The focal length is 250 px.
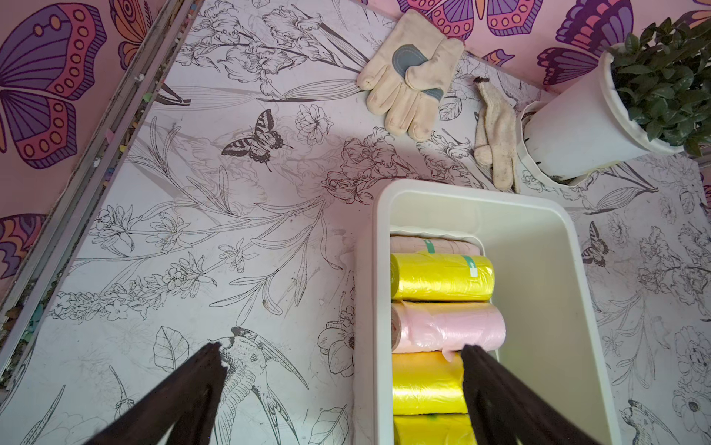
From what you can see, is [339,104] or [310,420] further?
[339,104]

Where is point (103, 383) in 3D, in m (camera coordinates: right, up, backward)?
(-0.236, -0.152, -0.244)

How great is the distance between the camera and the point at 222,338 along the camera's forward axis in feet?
0.908

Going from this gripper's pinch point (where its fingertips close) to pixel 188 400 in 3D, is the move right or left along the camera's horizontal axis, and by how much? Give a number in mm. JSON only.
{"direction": "left", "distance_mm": 46}

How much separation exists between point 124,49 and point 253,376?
437mm

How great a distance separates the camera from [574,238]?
0.246m

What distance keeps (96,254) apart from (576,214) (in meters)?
0.715

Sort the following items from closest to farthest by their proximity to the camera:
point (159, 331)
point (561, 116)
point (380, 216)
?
point (380, 216) → point (159, 331) → point (561, 116)

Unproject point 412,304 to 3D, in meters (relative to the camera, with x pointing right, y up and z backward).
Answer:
(0.070, -0.082, -0.255)

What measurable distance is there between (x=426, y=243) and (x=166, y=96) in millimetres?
378

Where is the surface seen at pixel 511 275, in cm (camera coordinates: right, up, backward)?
(20.3, -6.5, -30.1)

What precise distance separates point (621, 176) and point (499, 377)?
2.248 ft

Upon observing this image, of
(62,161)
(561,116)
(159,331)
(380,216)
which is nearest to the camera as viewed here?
(380,216)

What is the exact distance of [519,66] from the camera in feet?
1.620

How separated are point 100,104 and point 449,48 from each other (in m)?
0.540

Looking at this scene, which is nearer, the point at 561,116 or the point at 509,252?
the point at 509,252

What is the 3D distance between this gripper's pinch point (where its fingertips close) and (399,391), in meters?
0.174

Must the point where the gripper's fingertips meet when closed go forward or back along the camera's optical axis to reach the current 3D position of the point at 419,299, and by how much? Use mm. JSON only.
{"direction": "forward", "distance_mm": 171}

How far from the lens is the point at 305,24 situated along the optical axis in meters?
0.404

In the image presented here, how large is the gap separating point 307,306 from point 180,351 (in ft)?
0.455

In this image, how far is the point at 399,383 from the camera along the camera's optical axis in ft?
0.759

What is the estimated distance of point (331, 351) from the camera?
30.0cm

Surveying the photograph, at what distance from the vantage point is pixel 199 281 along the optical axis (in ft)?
0.932

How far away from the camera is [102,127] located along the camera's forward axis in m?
0.329

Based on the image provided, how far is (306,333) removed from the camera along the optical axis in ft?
0.978

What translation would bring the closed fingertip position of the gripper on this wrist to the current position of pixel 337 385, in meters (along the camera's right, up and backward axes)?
(-0.007, -0.134, -0.198)

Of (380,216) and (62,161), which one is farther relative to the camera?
(62,161)
